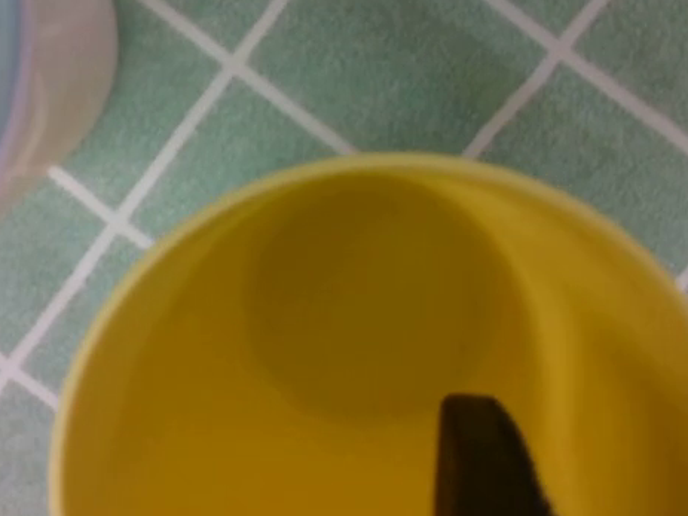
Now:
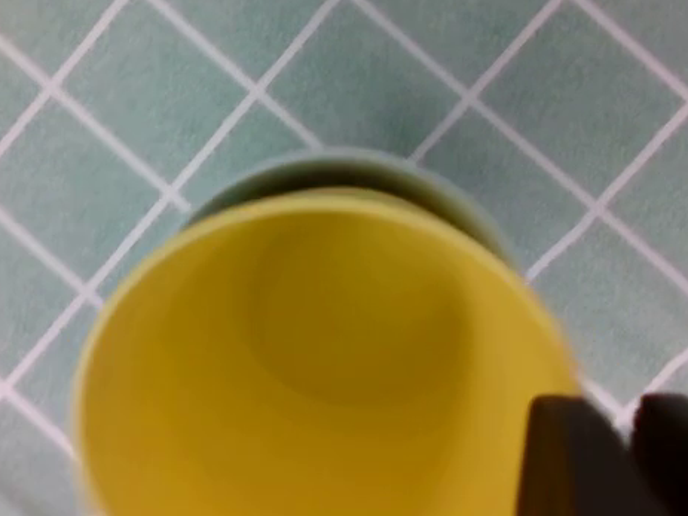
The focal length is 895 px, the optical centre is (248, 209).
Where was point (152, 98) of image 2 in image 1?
out of view
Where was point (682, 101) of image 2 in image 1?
out of view
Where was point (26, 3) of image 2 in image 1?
out of view
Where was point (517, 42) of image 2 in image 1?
out of view
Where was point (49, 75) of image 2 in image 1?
out of view
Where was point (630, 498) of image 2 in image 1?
on the gripper
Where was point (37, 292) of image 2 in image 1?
out of view
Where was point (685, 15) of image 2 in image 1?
out of view
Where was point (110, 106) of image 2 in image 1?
out of view
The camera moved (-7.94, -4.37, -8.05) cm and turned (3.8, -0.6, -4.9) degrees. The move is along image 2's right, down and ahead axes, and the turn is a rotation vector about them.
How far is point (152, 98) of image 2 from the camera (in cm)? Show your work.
In image 1: out of view, so can't triangulate
Depth by eye ~ 27.4 cm
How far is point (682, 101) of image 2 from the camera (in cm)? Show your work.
In image 1: out of view, so can't triangulate
Depth by eye ~ 26.1 cm
